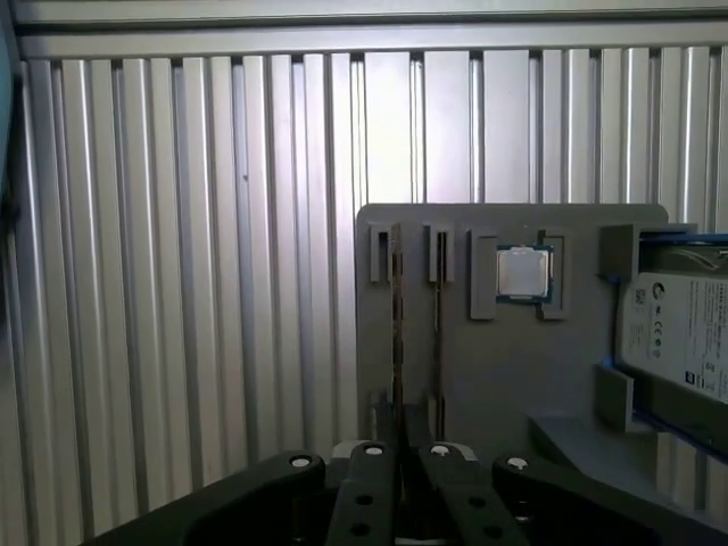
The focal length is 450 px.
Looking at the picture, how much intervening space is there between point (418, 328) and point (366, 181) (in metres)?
0.10

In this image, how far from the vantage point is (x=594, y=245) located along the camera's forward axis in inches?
11.56

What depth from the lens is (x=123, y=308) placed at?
1.000 feet

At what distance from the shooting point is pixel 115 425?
1.020 feet

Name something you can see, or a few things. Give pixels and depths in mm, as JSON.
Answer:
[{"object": "square silver processor chip", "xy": [524, 273], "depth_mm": 287}, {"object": "flat grey plastic fixture plate", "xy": [512, 386], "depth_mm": 301}, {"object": "ribbed aluminium table", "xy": [170, 284], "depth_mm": 304}]

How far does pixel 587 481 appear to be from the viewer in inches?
3.71

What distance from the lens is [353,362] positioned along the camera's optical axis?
307 millimetres

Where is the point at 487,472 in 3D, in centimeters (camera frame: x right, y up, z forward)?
(2.7, -4.4, 10.0)

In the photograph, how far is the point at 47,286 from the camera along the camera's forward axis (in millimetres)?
304

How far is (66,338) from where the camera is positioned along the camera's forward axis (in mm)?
307

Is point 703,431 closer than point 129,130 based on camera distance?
Yes

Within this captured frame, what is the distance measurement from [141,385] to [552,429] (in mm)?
276

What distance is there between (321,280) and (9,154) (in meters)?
0.22

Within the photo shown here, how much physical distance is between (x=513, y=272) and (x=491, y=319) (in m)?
0.03

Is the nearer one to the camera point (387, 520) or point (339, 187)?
point (387, 520)

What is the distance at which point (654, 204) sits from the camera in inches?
11.62

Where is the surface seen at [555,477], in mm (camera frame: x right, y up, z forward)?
(41, -43, 96)
